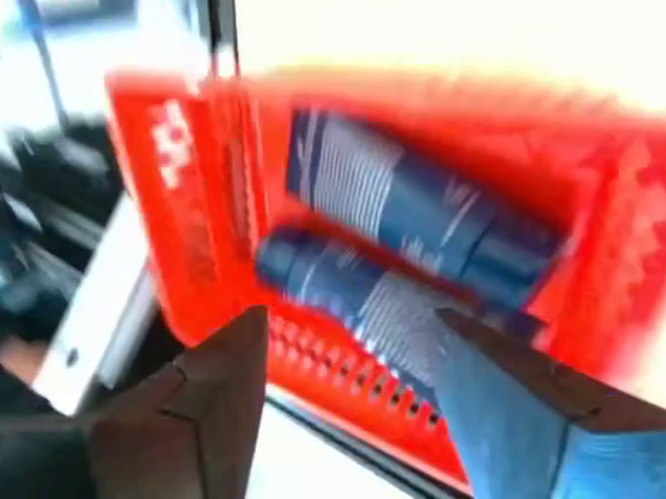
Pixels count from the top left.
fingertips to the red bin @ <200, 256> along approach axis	6.6 cm
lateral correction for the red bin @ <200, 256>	left 4.7 cm
